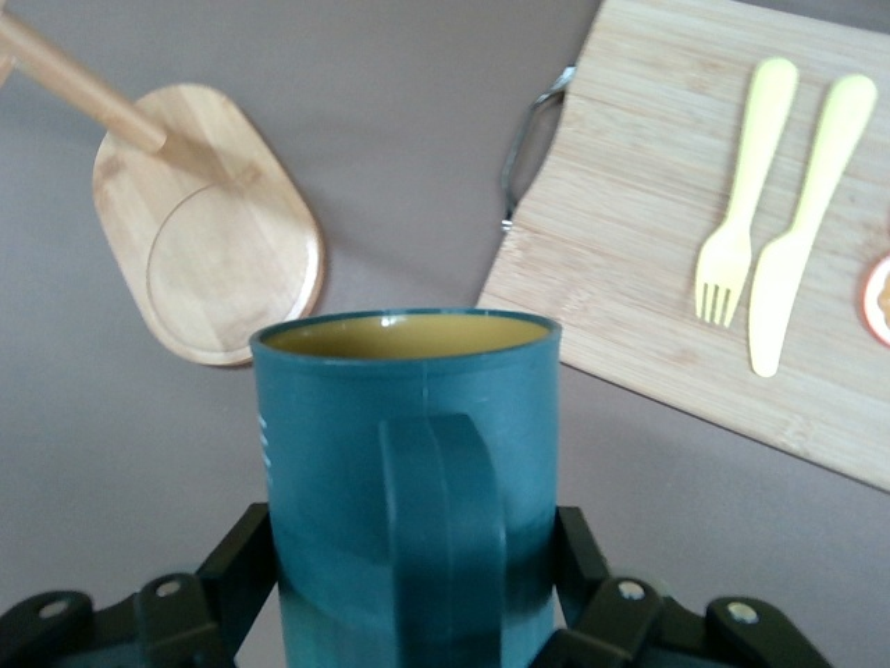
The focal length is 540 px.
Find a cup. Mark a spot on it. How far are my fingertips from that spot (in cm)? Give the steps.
Where the fingertips would meet: pixel (415, 544), depth ≈ 16.4 cm
Cup: pixel (409, 420), depth ≈ 10.2 cm
Forward = object depth − fingertip depth = 10.2 − 16.4 = -6.2 cm
Right of the fingertips ≈ 0.3 cm
Down from the fingertips ≈ -4.7 cm
Total distance = √(forward² + right² + down²) = √((-6.2)² + 0.3² + (-4.7)²) = 7.8 cm
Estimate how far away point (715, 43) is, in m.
0.317
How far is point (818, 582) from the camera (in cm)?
28.6
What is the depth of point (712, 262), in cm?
29.7
